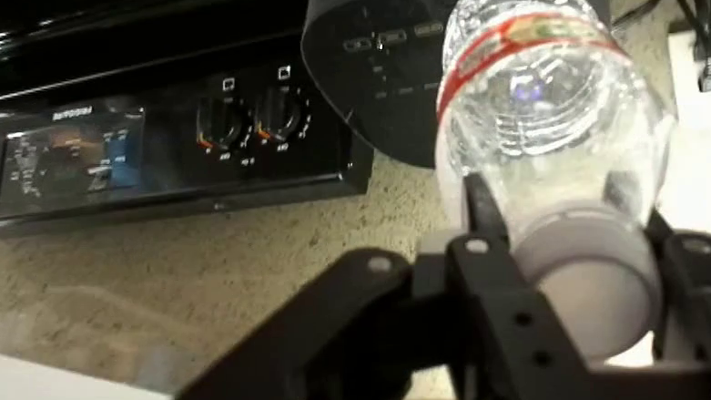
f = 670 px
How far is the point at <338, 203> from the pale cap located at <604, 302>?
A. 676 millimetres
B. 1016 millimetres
A
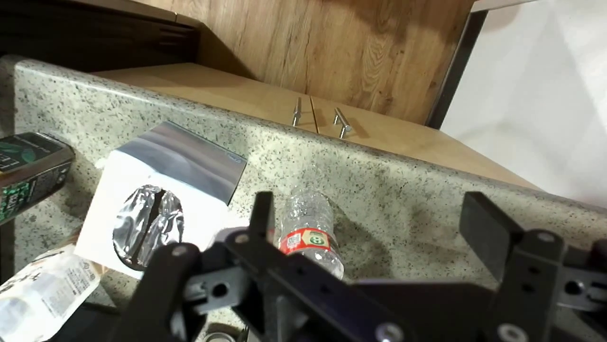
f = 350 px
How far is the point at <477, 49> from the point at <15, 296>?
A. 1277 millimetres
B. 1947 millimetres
A
